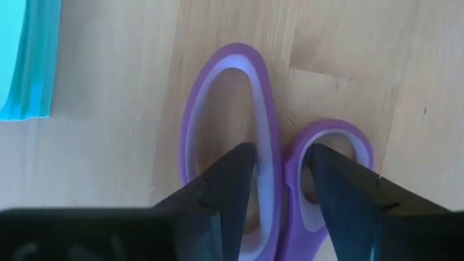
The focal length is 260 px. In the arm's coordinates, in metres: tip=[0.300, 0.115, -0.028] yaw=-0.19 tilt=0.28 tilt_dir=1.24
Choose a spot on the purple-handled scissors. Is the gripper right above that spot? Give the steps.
Purple-handled scissors: at (304, 233)
Spot straight below the gripper: (283, 159)
Gap right in the picture ~ 0.008 m
Gap up in the picture ~ -0.027 m
Picture right, in the arm's axes = (cos(yaw), sin(yaw)) = (cos(-0.19), sin(-0.19)) = (0.982, -0.189)
Picture up, in the arm's axes = (-sin(yaw), cos(yaw)) = (0.189, 0.982)
Move = gap right * picture right + gap up * picture up = 0.008 * (0.982, -0.189) + (-0.027) * (0.189, 0.982) = (0.003, -0.028) m
New position = tip + move = (0.300, 0.115) + (0.003, -0.028) = (0.303, 0.087) m
Length of the move = sqrt(0.003**2 + (-0.028)**2) = 0.028 m
Lined up (within 0.02 m)? 0.028 >= 0.02, so no
